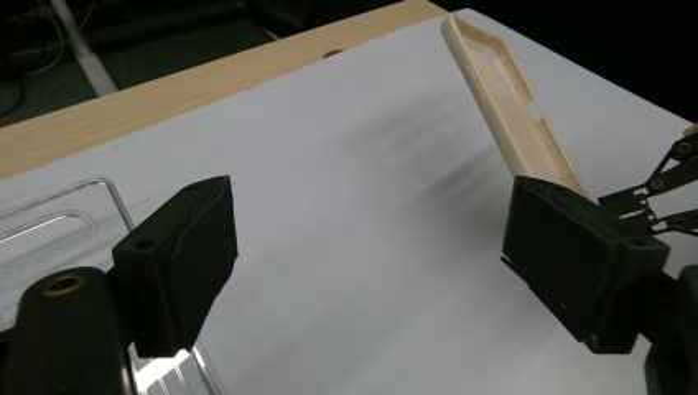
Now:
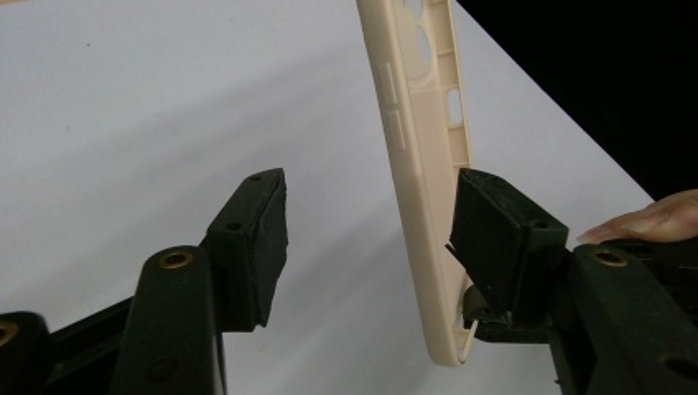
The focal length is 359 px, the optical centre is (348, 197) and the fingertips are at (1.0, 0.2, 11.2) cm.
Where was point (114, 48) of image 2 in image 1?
[261, 125]
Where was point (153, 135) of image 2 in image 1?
[290, 183]
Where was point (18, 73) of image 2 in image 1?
[203, 150]
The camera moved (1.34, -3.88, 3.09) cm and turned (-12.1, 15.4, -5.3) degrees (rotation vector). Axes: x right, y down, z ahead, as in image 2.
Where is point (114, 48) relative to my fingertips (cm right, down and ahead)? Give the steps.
Match in image 1: (261, 125)
Lens distortion: small, but the point shifts too little to triangulate reliably
Depth ≈ 26.6 cm
Right of the camera ≈ -17.6 cm
Down from the camera ≈ -11.2 cm
Offset = (right, down, depth) − fingertips = (-17.6, -11.2, 26.6) − (1.0, 0.2, 11.2) = (-18.6, -11.4, 15.4) cm
Between the fingers? no
